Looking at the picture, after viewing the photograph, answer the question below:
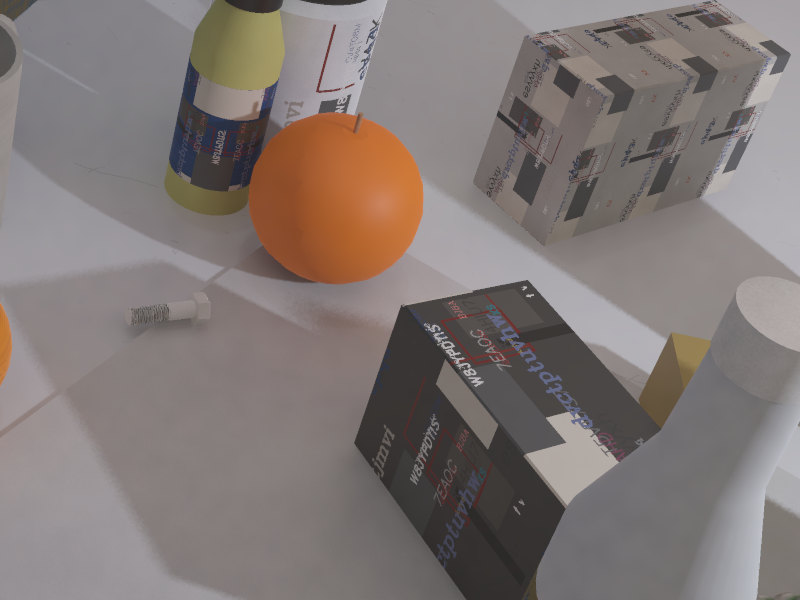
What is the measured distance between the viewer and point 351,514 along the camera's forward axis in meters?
0.61

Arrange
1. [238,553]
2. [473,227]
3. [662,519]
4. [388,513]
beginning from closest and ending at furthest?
[662,519] < [238,553] < [388,513] < [473,227]

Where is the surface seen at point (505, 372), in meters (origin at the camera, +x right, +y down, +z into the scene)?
(0.040, 0.028, 0.579)

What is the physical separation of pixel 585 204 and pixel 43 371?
0.31 m

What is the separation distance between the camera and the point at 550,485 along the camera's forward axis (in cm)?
53.7

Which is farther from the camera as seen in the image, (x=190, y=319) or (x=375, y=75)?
(x=375, y=75)

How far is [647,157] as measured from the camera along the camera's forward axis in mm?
810

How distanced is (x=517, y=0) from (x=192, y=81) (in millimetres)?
371

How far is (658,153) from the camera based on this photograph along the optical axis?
815 mm

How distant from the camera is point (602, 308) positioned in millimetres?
771

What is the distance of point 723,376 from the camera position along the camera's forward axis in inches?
15.19

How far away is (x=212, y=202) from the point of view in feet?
2.43

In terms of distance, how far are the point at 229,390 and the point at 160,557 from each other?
3.95 inches

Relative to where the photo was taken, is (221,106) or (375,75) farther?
(375,75)

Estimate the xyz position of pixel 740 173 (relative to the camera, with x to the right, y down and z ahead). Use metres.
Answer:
(0.206, -0.076, 0.916)

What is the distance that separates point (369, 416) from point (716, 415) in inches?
10.15

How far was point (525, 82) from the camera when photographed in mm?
781
